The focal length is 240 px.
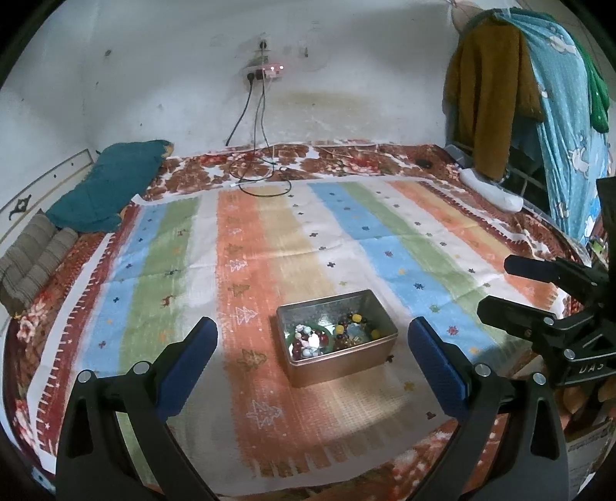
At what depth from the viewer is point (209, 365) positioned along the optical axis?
28.0 cm

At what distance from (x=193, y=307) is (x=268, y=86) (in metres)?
1.028

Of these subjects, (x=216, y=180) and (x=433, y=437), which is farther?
(x=216, y=180)

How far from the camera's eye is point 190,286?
40.5 centimetres

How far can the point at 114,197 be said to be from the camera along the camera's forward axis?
59.4 centimetres

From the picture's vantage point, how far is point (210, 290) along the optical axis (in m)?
0.402

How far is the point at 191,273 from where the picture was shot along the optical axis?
435 mm

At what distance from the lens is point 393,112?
1.118m

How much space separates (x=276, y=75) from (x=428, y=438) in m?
1.251

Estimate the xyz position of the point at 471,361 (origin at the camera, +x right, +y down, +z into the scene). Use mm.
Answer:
(252, 169, 284)

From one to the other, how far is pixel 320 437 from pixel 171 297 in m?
0.344

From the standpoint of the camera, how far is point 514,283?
0.446 metres

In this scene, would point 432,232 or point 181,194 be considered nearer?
point 432,232

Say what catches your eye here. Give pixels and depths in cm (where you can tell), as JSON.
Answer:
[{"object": "teal pillow", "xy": [112, 185]}, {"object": "green bangle", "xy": [330, 344]}, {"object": "rectangular metal tin", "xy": [379, 339]}, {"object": "striped cloth", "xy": [270, 247], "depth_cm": 52.5}, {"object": "brown cushion", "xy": [35, 262]}, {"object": "floral blanket", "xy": [347, 158], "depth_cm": 105.6}]

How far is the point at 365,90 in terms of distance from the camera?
101.3cm

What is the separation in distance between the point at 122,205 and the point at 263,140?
72.4cm

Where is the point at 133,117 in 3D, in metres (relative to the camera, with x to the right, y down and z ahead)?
(-0.877, -0.671, 0.768)

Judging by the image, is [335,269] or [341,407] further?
[335,269]
